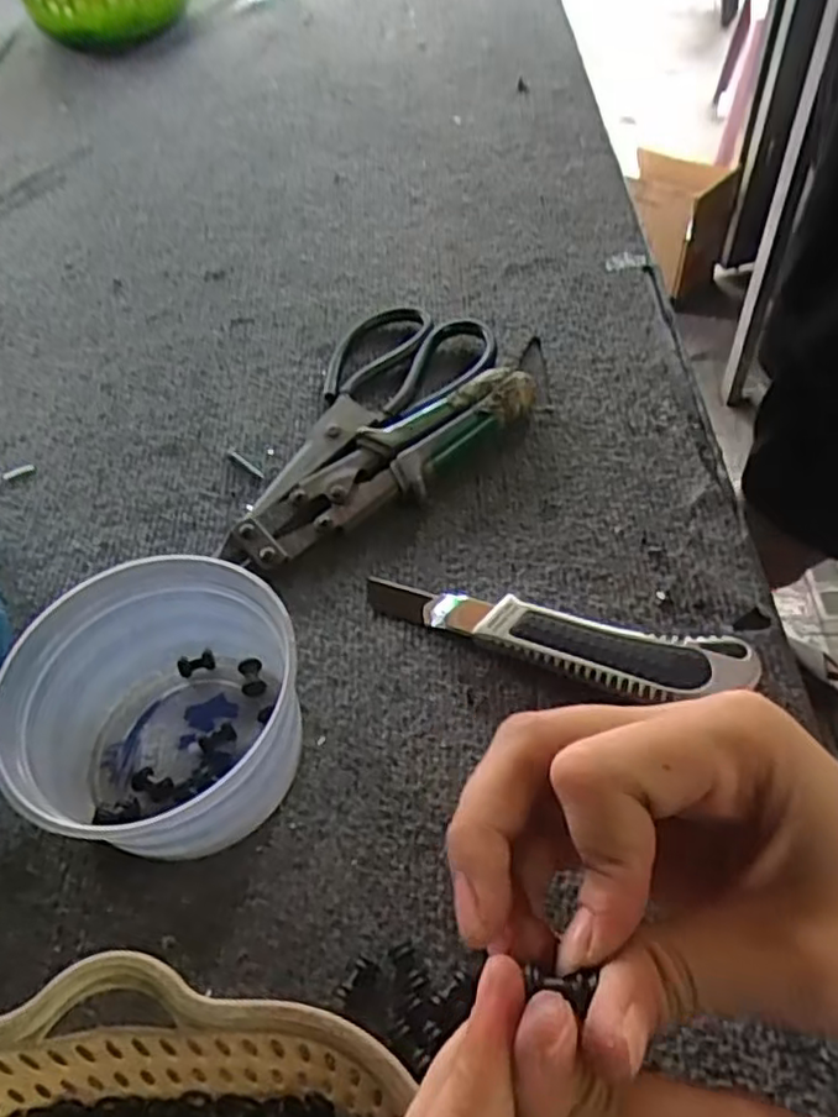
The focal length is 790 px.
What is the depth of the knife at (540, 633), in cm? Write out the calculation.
Edge pixels: (370, 606), (760, 680)
True size across the view ≈ 18.3 cm
Apparent size = √((760 - 370)² + (680 - 606)²) = 397 px
Distance from the camera = focal length · true size / apparent size = 790 · 18.3 / 397 = 36.4 cm
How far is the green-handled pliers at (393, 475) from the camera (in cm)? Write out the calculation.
Edge pixels: (225, 541), (535, 391)
True size across the view ≈ 19.2 cm
Apparent size = √((535 - 225)² + (541 - 391)²) = 344 px
Distance from the camera = focal length · true size / apparent size = 790 · 19.2 / 344 = 44.1 cm
